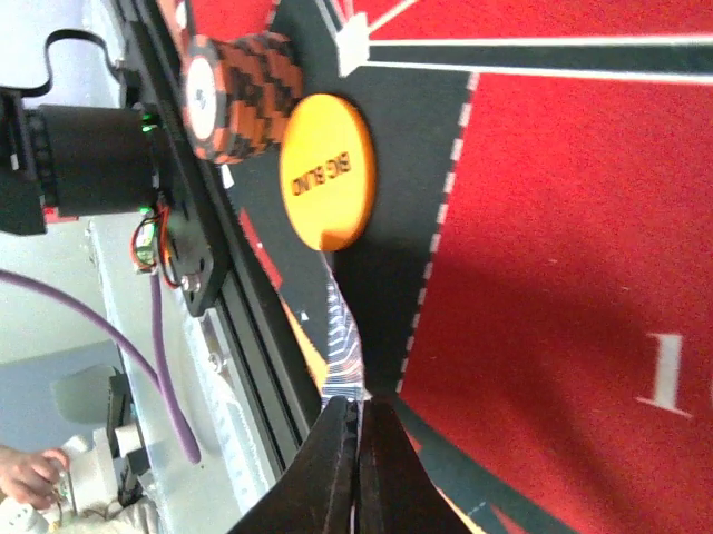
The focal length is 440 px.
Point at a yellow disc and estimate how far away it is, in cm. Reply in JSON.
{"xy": [328, 167], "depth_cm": 13.4}
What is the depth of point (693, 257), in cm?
6.5
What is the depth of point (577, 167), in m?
0.08
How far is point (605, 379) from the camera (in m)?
0.08
